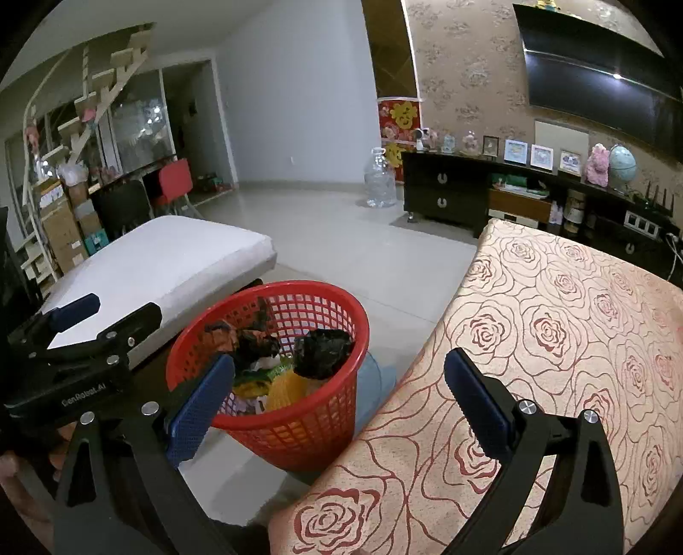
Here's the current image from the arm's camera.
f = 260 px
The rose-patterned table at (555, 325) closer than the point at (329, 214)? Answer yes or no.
Yes
